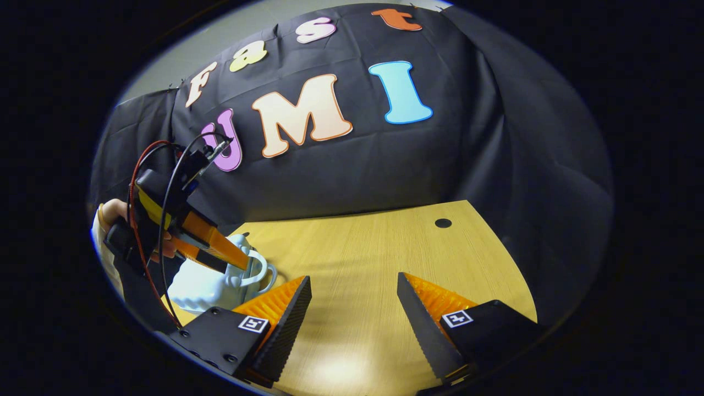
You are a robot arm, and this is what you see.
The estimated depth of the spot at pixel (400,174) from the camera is 607 mm.
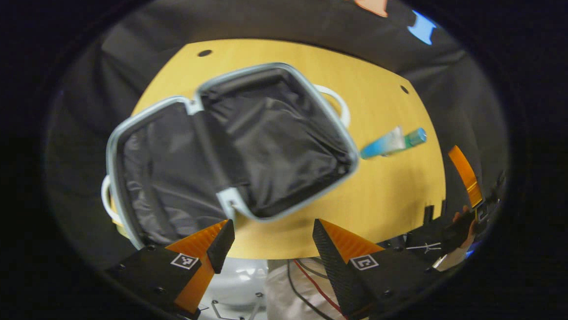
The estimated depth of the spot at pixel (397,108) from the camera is 430 mm.
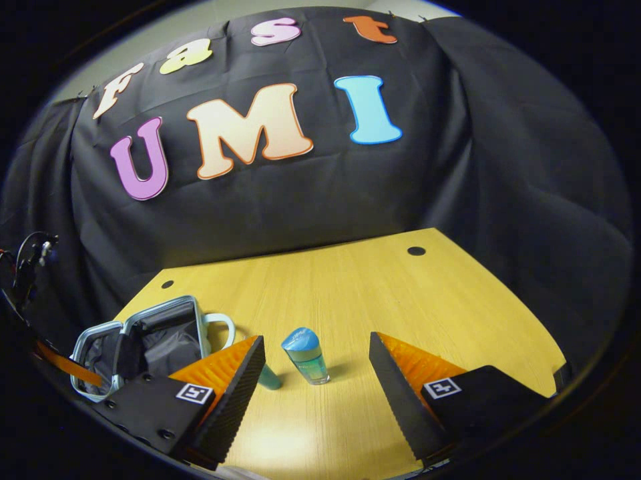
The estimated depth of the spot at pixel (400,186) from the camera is 651 mm.
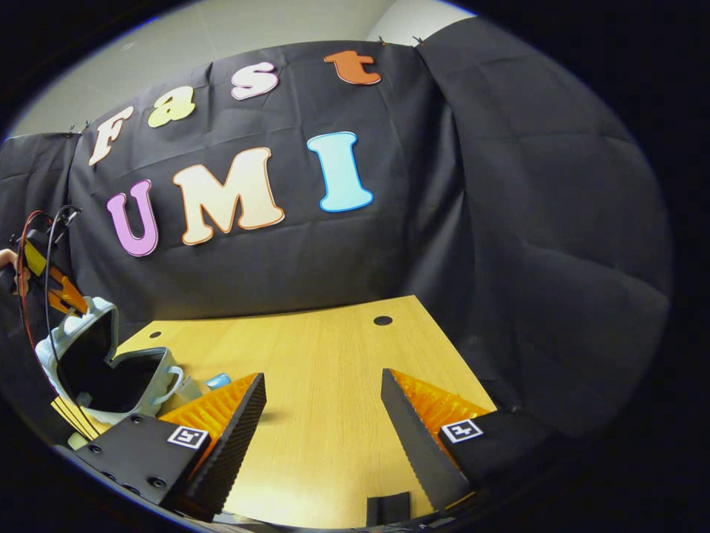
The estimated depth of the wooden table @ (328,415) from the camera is 349 mm.
